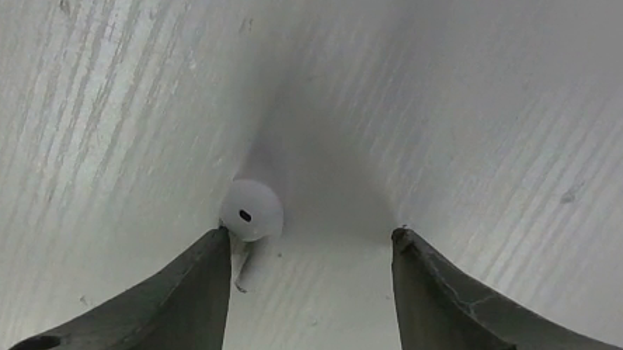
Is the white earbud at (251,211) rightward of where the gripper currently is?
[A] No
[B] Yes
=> A
